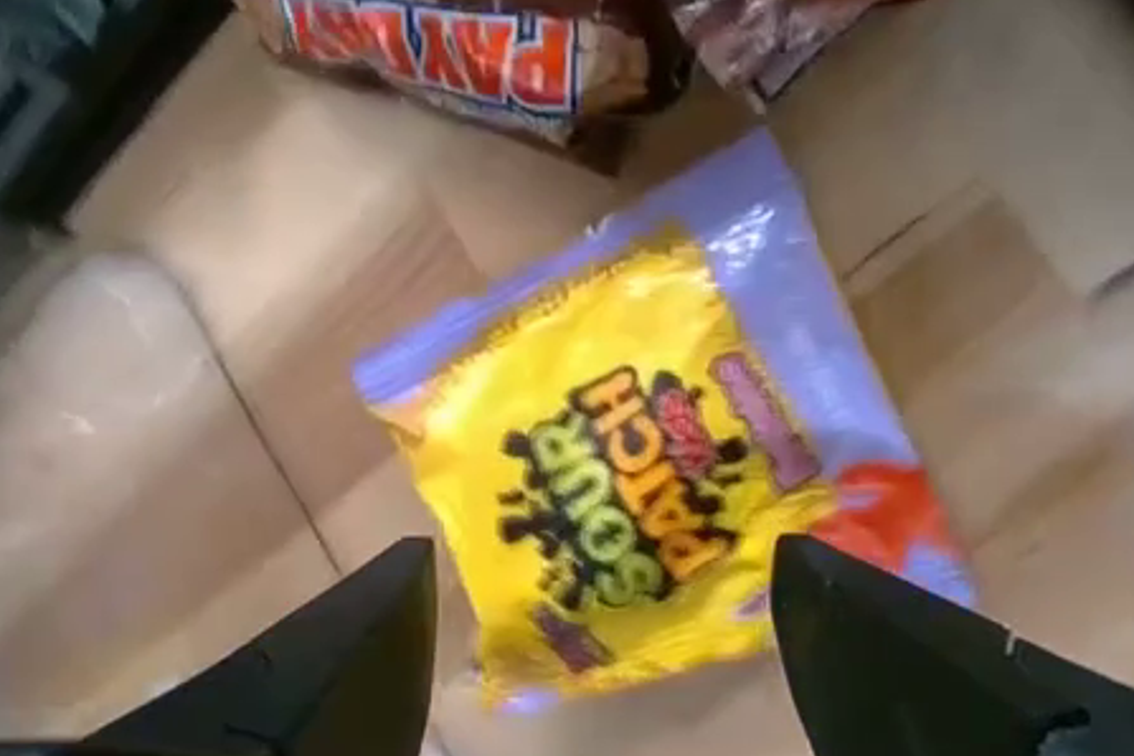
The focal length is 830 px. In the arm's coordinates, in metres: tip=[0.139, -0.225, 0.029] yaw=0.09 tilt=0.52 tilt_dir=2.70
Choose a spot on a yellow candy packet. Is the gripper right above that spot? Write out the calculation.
Yellow candy packet: at (638, 490)
Going straight down, the gripper lands at: (689, 521)
Gap right in the image ≈ -0.009 m
Gap up in the image ≈ 0.005 m
Image right, in the arm's axes = (cos(yaw), sin(yaw)) = (cos(0.09), sin(0.09)) = (0.996, 0.090)
Image up, in the arm's axes = (-sin(yaw), cos(yaw)) = (-0.090, 0.996)
Move = gap right · image right + gap up · image up = -0.009 · (0.996, 0.090) + 0.005 · (-0.090, 0.996) = (-0.009, 0.004) m
New position = tip + move = (0.139, -0.225) + (-0.009, 0.004) = (0.130, -0.221) m
Distance to move = √((-0.009)² + 0.004²) = 0.010 m
Lined up (within 0.02 m)? 0.010 < 0.02, so yes
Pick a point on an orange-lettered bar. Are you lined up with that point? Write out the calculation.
Orange-lettered bar: at (435, 36)
Going straight down, the gripper lands at: (689, 521)
Gap right in the image ≈ -0.038 m
Gap up in the image ≈ 0.079 m
Image right, in the arm's axes = (cos(yaw), sin(yaw)) = (cos(0.09), sin(0.09)) = (0.996, 0.090)
Image up, in the arm's axes = (-sin(yaw), cos(yaw)) = (-0.090, 0.996)
Move = gap right · image right + gap up · image up = -0.038 · (0.996, 0.090) + 0.079 · (-0.090, 0.996) = (-0.045, 0.075) m
New position = tip + move = (0.139, -0.225) + (-0.045, 0.075) = (0.094, -0.150) m
Distance to move = √((-0.045)² + 0.075²) = 0.087 m
Lined up (within 0.02 m)? 0.087 ≥ 0.02, so no
